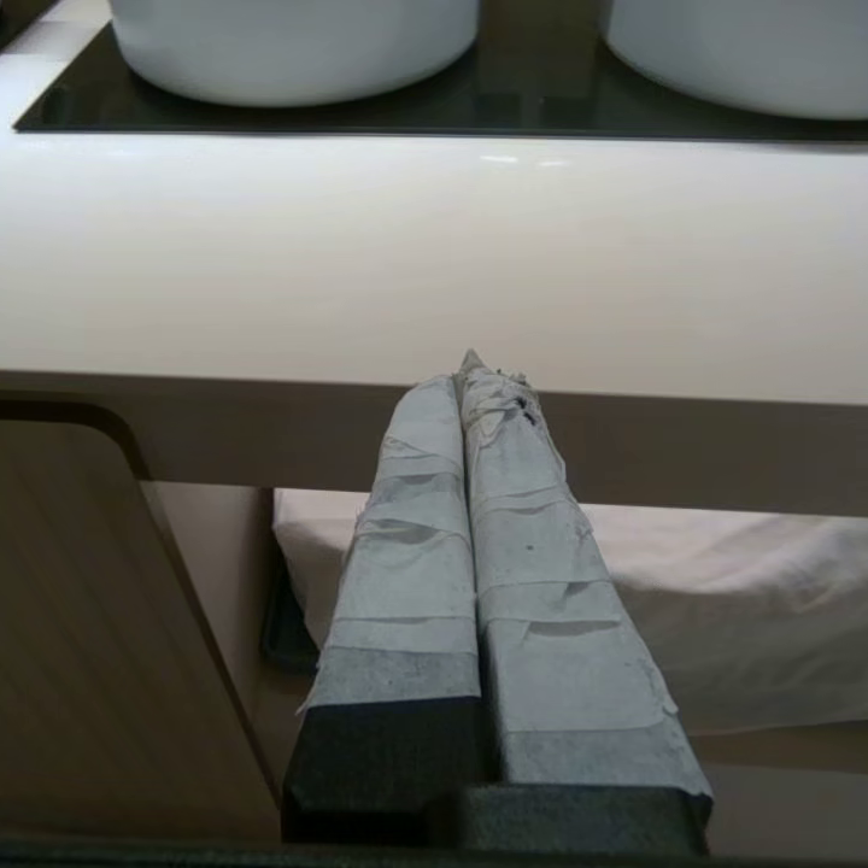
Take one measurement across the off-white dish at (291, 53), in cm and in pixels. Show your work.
True size ≈ 27.9 cm
Opposite edges: (122, 53), (462, 53)
Size in the image = 462 - 122 = 340 px
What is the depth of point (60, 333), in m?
0.421
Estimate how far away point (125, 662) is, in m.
0.647
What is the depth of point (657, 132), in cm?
56.5
